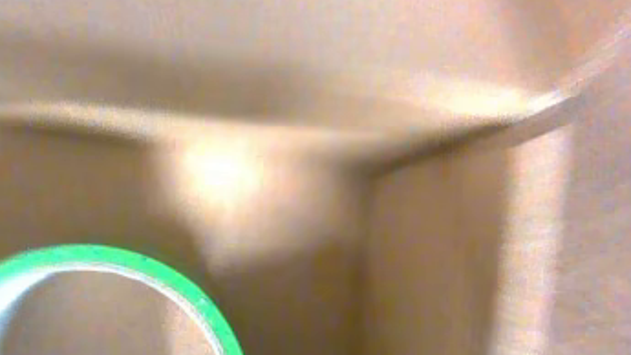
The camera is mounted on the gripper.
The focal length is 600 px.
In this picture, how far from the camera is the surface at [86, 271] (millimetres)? 201 millimetres, roughly.
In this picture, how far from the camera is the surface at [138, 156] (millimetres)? 208 millimetres, roughly.
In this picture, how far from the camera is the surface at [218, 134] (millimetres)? 206 millimetres, roughly.
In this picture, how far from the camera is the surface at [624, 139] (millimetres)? 249 millimetres, roughly.
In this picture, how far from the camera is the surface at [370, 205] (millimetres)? 224 millimetres, roughly.
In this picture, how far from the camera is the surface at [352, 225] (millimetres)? 222 millimetres, roughly.
